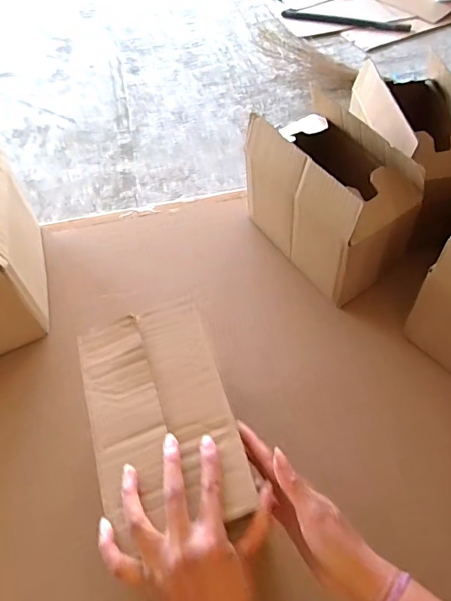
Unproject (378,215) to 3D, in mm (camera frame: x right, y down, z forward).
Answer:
(197, -111, 597)

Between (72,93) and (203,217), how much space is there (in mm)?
1810

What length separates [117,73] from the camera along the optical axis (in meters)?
2.331

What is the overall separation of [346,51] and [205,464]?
2634 mm

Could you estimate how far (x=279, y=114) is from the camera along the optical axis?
2.223 meters

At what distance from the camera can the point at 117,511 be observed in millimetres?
443

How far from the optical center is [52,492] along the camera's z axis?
67.5 centimetres

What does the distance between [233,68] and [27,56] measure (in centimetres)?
110.7

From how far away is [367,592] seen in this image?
407 mm

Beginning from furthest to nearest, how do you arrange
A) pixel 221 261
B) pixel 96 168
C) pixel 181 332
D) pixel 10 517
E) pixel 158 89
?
pixel 158 89 > pixel 96 168 > pixel 221 261 > pixel 10 517 > pixel 181 332

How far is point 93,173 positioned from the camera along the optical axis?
196.8 centimetres

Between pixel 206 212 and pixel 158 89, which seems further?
pixel 158 89

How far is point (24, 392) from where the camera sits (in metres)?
0.697

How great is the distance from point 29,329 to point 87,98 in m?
1.879

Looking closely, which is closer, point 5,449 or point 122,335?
point 122,335

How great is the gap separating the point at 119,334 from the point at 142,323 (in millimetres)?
26

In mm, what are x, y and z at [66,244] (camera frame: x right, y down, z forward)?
(-256, -95, 786)

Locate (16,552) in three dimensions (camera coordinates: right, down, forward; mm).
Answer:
(-243, 287, 634)

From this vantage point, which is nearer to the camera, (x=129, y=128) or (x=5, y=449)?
(x=5, y=449)

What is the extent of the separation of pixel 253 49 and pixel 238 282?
6.691 ft

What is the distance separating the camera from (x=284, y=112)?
2.220 metres

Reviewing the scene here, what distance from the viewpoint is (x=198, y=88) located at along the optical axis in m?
2.302

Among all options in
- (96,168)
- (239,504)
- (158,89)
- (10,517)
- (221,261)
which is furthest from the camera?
(158,89)
